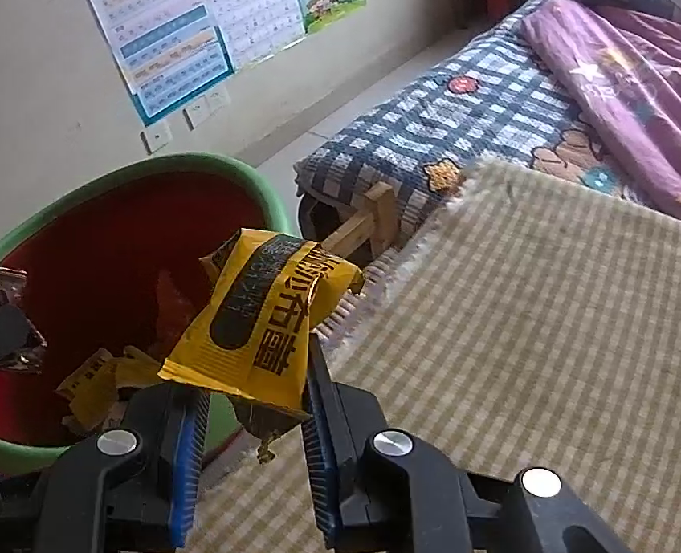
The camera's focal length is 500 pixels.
I'm trying to tell which is farther from the camera, the spot at [141, 441] or the spot at [94, 392]. Answer in JSON.
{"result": "spot at [94, 392]"}

How far does the camera sit from the spot at [152, 463]? Measure in cm. Answer in JSON.
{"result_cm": 7.5}

Report the depth value at the spot at [227, 193]. Measure in cm. Answer in JSON.
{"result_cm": 31.1}

The spot at [141, 441] is how far from the spot at [94, 392]? Measure in cm. Answer in JSON.
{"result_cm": 32.8}

how far the spot at [583, 195] from the spot at [593, 59]
Measure in cm. Answer in JSON.
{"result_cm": 98.9}

What's the camera depth reading for the spot at [458, 166]? Measure in cm. Answer in JSON.
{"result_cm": 89.0}

